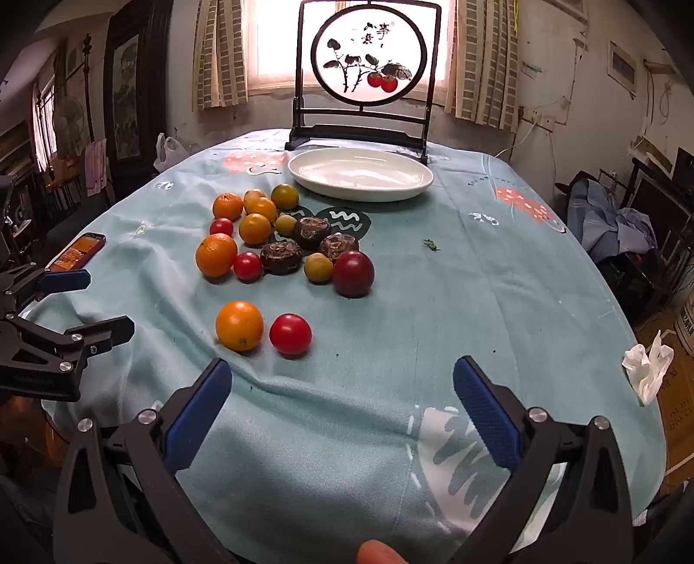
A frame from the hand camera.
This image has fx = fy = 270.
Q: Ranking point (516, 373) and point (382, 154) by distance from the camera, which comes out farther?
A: point (382, 154)
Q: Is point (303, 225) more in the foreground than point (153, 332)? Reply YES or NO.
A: NO
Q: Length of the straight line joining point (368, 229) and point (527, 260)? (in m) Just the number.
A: 0.221
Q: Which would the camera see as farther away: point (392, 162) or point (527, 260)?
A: point (392, 162)
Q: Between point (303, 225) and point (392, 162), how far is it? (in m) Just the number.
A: 0.322
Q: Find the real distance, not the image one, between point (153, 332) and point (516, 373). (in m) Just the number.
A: 0.303
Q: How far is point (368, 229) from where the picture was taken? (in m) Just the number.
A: 0.331
